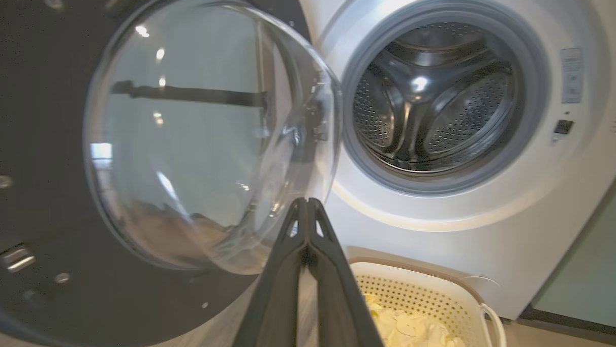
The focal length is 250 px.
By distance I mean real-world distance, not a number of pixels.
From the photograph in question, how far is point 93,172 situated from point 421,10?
1.494 feet

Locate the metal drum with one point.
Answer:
(430, 110)

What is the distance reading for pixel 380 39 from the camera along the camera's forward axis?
40.7 centimetres

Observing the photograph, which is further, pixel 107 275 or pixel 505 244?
pixel 505 244

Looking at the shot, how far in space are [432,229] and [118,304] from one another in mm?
537

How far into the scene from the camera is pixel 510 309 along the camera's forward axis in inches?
21.72

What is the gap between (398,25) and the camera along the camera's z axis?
390 millimetres

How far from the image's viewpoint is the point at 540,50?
339mm

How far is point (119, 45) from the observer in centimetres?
15.5

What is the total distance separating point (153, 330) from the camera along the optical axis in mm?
226

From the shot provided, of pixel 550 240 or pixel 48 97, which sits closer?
pixel 48 97

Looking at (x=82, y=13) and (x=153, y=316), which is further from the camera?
(x=153, y=316)

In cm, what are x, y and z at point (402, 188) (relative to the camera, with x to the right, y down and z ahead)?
(19.9, 3.2, 52.5)

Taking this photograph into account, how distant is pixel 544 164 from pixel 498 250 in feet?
0.633

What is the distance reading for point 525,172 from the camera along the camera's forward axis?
42.3 cm

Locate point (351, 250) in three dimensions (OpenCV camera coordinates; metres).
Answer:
(0.111, 0.195, 0.631)

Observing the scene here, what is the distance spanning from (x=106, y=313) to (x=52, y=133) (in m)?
0.139

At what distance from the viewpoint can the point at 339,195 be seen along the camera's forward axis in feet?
1.857
